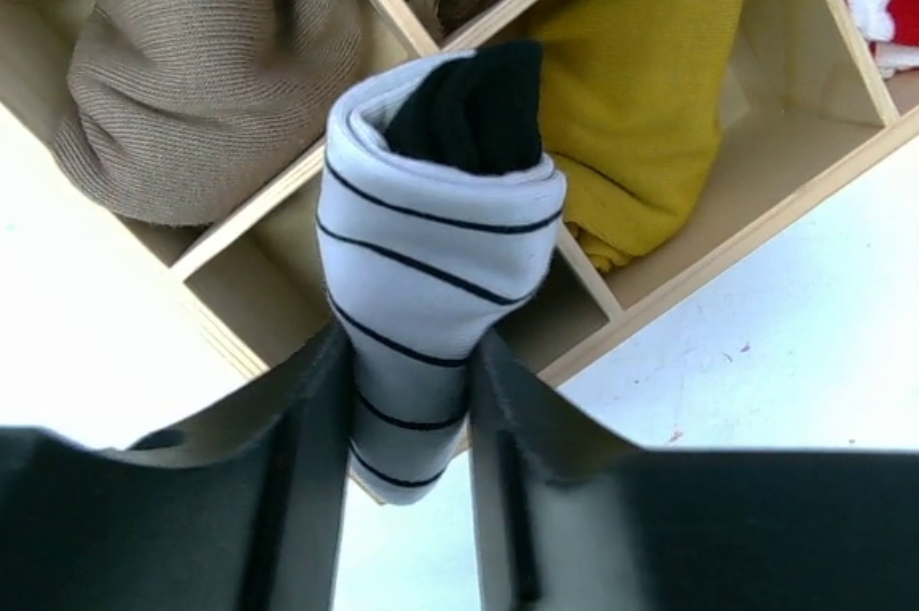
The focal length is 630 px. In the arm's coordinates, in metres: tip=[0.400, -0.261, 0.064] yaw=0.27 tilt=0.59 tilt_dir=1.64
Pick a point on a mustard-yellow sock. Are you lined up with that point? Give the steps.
Mustard-yellow sock: pixel (637, 27)
Where the gripper would land: (414, 327)
Offset right in the image: about 0.044 m
Offset up in the image: about 0.068 m
Image right, in the arm's axes = (cos(yaw), sin(yaw)) = (cos(0.27), sin(0.27)) = (0.964, 0.267)
Image up, in the arm's axes = (-sin(yaw), cos(yaw)) = (-0.267, 0.964)
Move = offset right * image right + offset up * image up = 0.044 * (0.964, 0.267) + 0.068 * (-0.267, 0.964) = (0.024, 0.077) m
Target = tip + move = (0.400, -0.261) + (0.024, 0.077) = (0.424, -0.184) m
Distance to move = sqrt(0.024^2 + 0.077^2) = 0.081 m
Lined up (within 0.02 m)? 0.081 >= 0.02, so no
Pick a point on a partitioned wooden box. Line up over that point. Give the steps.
Partitioned wooden box: pixel (811, 115)
Where the gripper would land: (414, 327)
Offset right in the image: about 0.095 m
Offset up in the image: about 0.050 m
Image right, in the arm's axes = (cos(yaw), sin(yaw)) = (cos(0.27), sin(0.27)) = (0.964, 0.267)
Image up, in the arm's axes = (-sin(yaw), cos(yaw)) = (-0.267, 0.964)
Move = offset right * image right + offset up * image up = 0.095 * (0.964, 0.267) + 0.050 * (-0.267, 0.964) = (0.078, 0.074) m
Target = tip + move = (0.400, -0.261) + (0.078, 0.074) = (0.478, -0.187) m
Distance to move = sqrt(0.078^2 + 0.074^2) = 0.108 m
Lined up before moving (within 0.02 m)? 0.108 >= 0.02, so no
